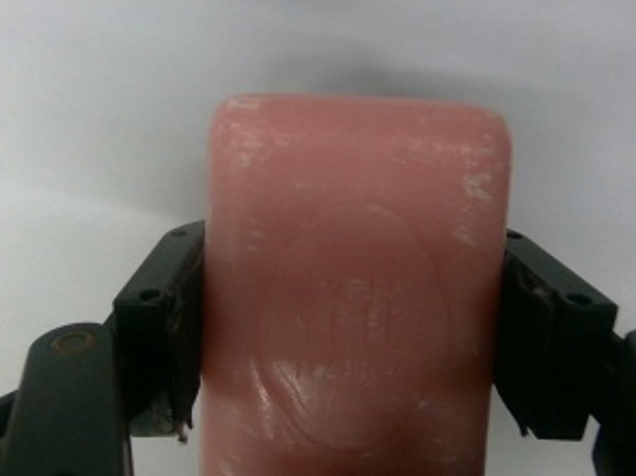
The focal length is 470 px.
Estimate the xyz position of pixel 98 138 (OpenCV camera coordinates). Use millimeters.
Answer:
(-59, -27, 122)

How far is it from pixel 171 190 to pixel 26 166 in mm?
40

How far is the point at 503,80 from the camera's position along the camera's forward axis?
0.127m

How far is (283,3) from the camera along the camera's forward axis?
0.120 metres

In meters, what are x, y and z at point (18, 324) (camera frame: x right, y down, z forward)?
(-0.086, 0.025, 0.128)

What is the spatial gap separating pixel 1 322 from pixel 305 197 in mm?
110

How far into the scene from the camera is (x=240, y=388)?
74mm

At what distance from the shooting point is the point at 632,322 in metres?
0.140

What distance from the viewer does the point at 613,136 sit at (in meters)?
0.131

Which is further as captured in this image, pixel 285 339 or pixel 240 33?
pixel 240 33

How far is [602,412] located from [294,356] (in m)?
0.045

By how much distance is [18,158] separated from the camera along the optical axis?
12.1 centimetres

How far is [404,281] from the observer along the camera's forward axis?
71 millimetres

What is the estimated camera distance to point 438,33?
0.406ft

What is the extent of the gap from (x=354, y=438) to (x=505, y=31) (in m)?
0.109

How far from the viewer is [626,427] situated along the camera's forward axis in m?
0.064

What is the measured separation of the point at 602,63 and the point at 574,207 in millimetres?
39

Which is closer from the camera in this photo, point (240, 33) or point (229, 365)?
point (229, 365)

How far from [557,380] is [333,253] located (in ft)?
0.123

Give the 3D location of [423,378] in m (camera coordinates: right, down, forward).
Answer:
(0.016, 0.021, 0.073)
